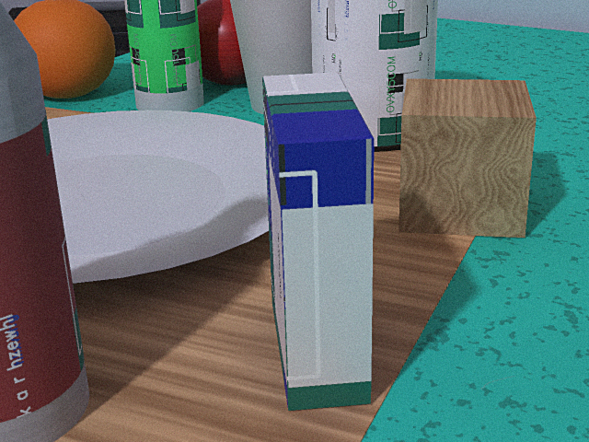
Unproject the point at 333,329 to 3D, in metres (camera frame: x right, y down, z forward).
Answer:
(0.013, 0.035, 0.282)

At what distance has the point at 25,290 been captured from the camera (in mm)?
259

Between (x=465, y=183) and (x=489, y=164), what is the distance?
0.014m

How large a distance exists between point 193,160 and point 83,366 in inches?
8.63

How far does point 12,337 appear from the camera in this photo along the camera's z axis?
0.857 feet

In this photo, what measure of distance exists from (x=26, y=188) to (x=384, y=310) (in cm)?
15.9

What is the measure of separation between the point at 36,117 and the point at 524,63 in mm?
512

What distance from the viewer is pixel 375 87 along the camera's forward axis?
0.496 metres

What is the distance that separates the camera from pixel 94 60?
1.991ft

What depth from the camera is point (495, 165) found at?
15.58 inches

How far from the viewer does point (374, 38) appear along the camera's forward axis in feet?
1.587

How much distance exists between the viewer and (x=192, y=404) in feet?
0.984

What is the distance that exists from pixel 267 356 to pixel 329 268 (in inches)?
2.63

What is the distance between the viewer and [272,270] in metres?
0.334

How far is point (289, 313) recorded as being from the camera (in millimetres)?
278

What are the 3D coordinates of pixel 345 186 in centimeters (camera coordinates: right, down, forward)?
(1.5, -1.0, 26.1)

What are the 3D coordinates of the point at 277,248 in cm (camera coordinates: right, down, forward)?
(-0.6, 0.9, 29.3)
